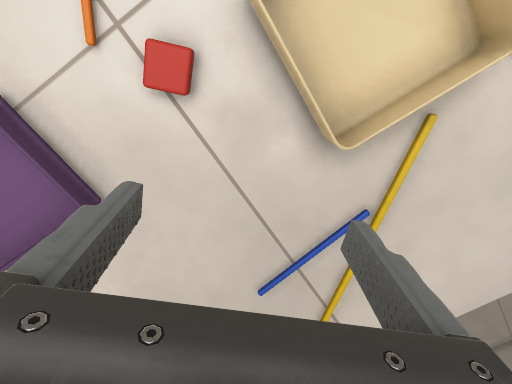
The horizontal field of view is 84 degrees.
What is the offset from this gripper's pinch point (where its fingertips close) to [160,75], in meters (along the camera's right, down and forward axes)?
(-0.083, -0.121, 0.106)

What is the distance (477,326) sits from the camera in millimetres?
1543

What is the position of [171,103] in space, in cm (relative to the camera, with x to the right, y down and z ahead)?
(-8.5, -8.9, 28.5)

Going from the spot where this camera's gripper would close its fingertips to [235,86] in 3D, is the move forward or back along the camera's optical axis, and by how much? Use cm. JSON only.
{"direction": "forward", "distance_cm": 12.9}

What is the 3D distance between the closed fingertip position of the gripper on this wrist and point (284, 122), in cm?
17.2

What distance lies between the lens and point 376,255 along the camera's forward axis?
0.13 meters

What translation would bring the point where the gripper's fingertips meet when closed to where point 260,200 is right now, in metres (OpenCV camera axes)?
(0.009, -0.004, 0.179)

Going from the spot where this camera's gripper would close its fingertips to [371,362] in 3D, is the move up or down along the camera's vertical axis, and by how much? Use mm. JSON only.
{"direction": "down", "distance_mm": 21}

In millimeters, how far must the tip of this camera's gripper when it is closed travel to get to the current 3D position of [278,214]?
190

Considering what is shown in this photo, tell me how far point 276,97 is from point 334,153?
0.291ft

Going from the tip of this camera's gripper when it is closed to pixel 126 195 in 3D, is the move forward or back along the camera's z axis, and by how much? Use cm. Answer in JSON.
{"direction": "back", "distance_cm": 2.6}

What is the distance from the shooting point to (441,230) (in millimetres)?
358

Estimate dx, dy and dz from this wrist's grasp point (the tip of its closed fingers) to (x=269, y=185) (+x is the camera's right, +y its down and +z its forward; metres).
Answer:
(0.020, -0.022, 0.172)

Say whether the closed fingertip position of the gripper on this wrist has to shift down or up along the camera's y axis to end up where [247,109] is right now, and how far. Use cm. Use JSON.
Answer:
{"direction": "up", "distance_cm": 9.9}

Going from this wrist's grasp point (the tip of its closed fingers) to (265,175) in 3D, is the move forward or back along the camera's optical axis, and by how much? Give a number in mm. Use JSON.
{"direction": "forward", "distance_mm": 167}

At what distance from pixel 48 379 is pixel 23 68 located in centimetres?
32.7

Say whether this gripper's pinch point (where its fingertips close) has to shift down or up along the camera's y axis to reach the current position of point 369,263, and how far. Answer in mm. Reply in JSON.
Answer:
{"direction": "down", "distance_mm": 19}

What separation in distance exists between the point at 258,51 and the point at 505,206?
350mm

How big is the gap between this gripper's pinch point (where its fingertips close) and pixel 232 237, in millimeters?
203

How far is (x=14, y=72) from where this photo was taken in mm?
268
